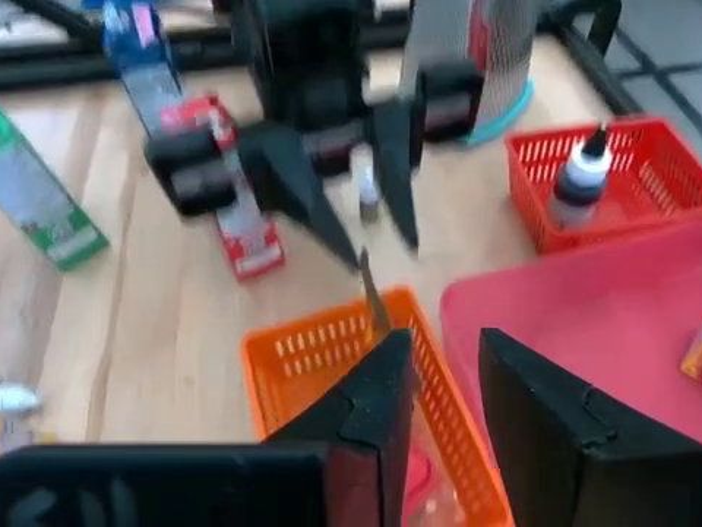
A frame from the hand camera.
The camera is separated from the basket at (310,359) by 32.3 centimetres.
The distance from the camera to the small bottle at (581,174) is 31.1 centimetres.
From where the picture was taken, the point at (335,35) is about 24.5 centimetres away.
Of the point at (65,133) and the point at (416,119), the one nearer the lens is the point at (416,119).
Depth comparison of the point at (522,415) and the point at (674,423): the farther is the point at (674,423).
The depth of the point at (227,218) is 32.7 centimetres.
